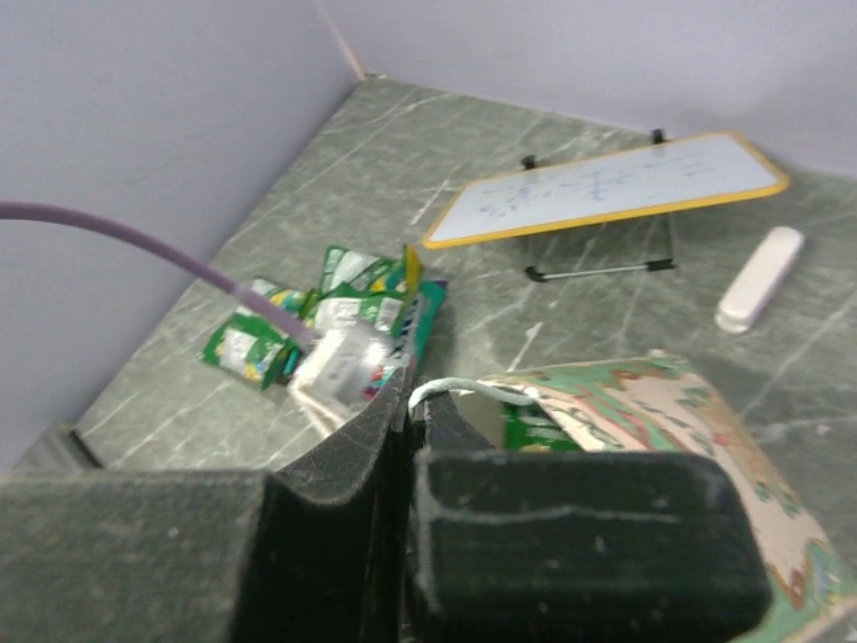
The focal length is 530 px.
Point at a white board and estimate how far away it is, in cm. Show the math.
Pixel: (713, 168)
Opposite edges: (440, 214), (767, 160)
Size in the image = sqrt((767 - 440)^2 + (214 - 160)^2) = 331 px
Physical size ≈ 30.0 cm
Distance = focal length * physical size / size in the image = 530 * 30.0 / 331 = 48.0 cm
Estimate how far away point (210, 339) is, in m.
0.707
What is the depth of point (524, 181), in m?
0.592
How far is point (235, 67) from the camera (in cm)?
74.3
